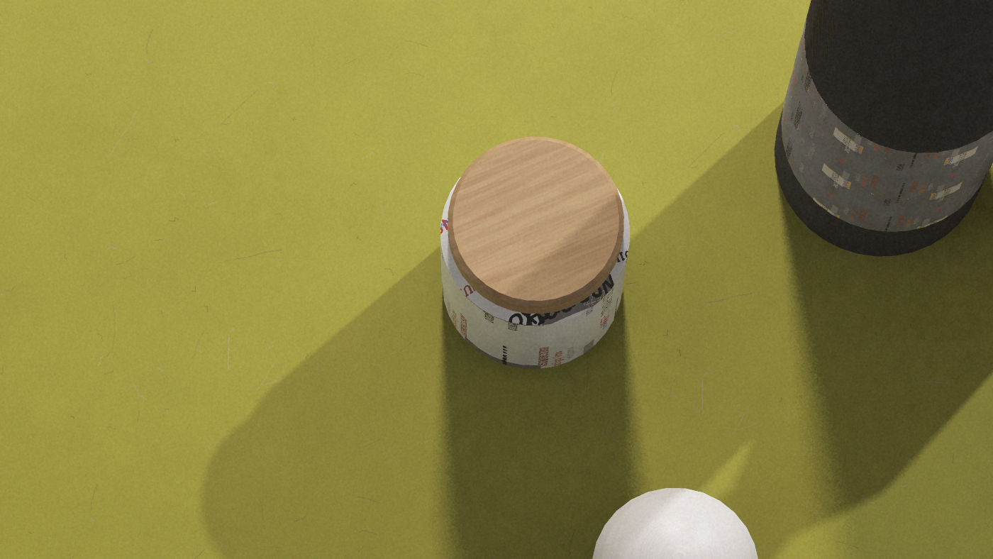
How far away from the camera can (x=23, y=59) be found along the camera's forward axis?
65.71 inches

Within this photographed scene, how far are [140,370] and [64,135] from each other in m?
0.106

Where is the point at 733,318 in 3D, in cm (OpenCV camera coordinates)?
(9.8, 1.6, 164.3)

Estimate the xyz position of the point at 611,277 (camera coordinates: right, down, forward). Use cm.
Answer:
(4.5, -0.1, 156.0)

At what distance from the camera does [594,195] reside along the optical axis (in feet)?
5.086

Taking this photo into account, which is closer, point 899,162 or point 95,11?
point 899,162

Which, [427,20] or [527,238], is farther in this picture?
[427,20]

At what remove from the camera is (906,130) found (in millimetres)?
1475

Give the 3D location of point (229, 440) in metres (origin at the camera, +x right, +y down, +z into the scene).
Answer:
(-0.109, 0.066, 1.629)

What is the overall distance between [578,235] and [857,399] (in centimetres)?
16.1

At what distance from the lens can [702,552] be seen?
1.553 metres

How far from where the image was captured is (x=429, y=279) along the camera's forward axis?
5.402 ft

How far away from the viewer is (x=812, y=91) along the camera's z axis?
59.64 inches

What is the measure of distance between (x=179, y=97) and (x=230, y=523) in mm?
182

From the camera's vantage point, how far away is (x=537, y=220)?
1548 millimetres

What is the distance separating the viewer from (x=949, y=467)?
1.628 m

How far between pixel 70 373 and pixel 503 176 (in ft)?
0.695

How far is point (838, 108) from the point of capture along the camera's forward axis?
4.900 ft

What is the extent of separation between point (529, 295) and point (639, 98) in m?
0.157

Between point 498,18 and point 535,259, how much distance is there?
167mm
